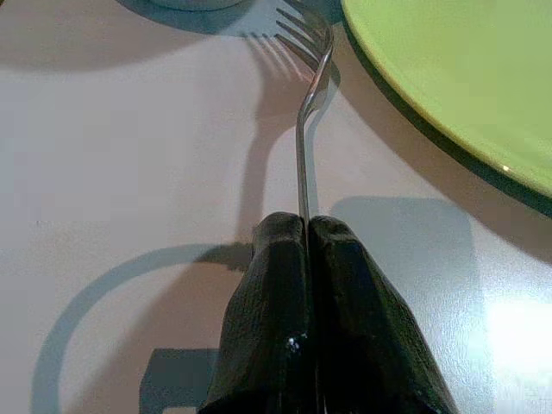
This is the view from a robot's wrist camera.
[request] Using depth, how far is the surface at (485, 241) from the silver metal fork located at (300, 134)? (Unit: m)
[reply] 0.074 m
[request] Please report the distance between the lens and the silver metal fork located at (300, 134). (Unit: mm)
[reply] 134 mm
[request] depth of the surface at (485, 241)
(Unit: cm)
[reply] 11.7 cm
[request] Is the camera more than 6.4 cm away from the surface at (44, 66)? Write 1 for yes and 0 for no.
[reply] 1
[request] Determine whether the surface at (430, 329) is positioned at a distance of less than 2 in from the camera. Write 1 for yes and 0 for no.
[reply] 0
